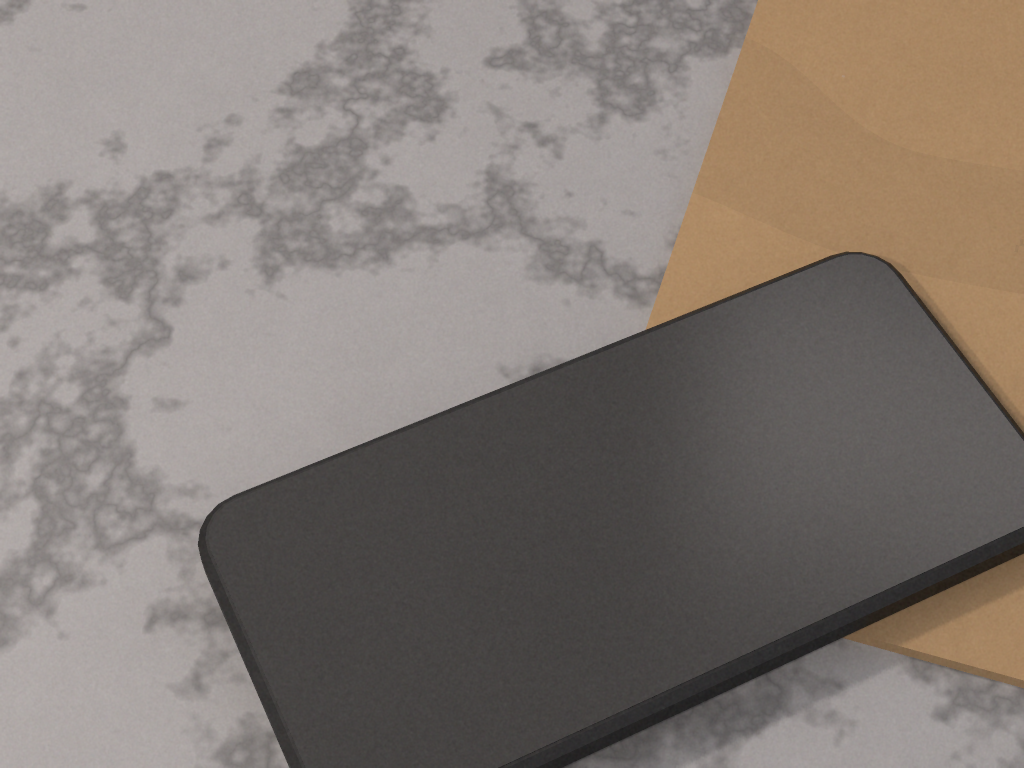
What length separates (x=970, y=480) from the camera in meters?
0.30

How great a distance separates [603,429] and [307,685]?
0.07m

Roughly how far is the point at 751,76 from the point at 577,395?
3.76 inches

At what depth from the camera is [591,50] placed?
37.8 cm

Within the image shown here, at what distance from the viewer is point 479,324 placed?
1.104 feet

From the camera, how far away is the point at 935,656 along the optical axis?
0.29 meters

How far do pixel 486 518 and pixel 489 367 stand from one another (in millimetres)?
41

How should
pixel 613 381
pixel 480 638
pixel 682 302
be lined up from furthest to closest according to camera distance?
pixel 682 302 > pixel 613 381 > pixel 480 638

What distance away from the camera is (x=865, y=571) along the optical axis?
0.962ft

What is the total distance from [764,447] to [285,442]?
0.287 feet

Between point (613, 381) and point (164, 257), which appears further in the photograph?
point (164, 257)

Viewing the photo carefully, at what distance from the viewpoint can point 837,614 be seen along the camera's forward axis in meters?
0.29

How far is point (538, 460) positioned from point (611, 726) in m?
0.05

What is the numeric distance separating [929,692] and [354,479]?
0.10 m

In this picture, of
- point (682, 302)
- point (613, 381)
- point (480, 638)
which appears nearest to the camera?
point (480, 638)

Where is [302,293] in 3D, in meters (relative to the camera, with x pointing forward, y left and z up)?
(0.341, 0.041, 0.018)

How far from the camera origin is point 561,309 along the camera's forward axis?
338 millimetres

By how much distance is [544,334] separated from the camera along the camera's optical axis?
33.5 centimetres

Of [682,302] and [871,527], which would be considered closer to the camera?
[871,527]

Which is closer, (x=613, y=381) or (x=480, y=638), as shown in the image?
(x=480, y=638)

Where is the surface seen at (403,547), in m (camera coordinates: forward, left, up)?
(0.297, 0.018, -0.028)

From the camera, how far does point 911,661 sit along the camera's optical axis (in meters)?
0.30

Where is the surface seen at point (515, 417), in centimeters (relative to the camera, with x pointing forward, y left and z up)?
(31.1, -0.1, -0.6)
